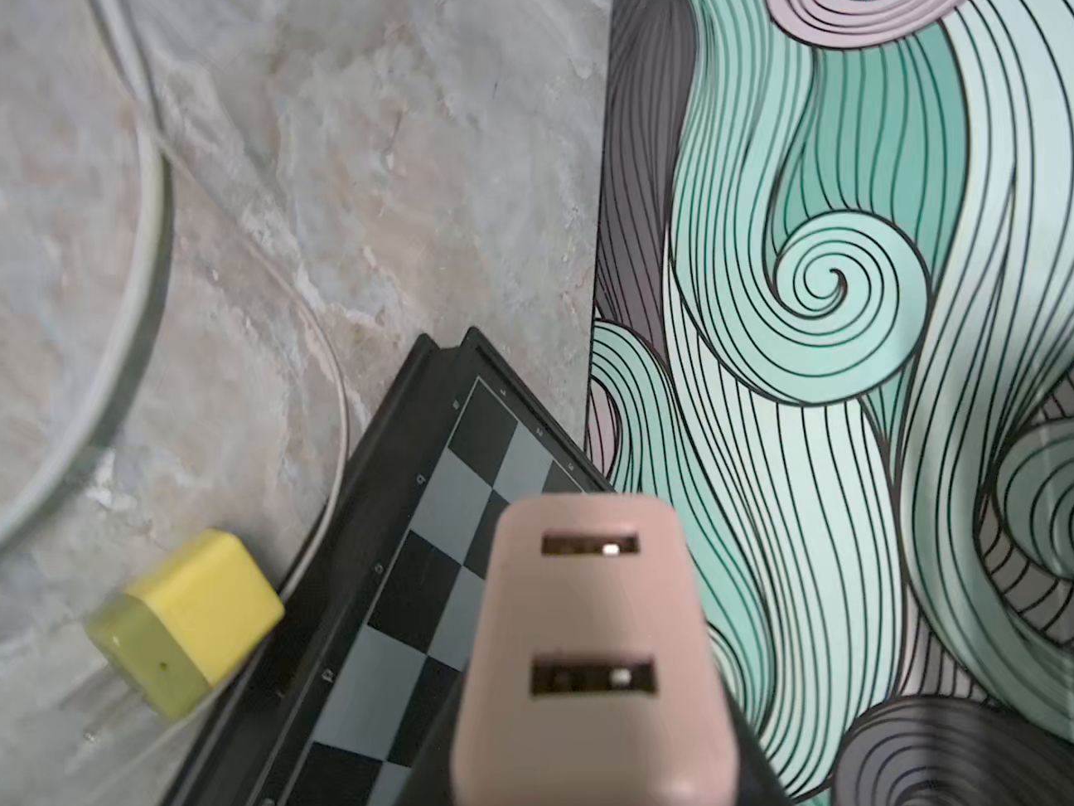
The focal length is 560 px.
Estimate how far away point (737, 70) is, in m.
0.489
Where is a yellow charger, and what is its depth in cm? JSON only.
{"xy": [176, 631], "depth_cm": 19.6}
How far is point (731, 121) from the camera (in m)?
0.482
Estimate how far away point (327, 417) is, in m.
0.271
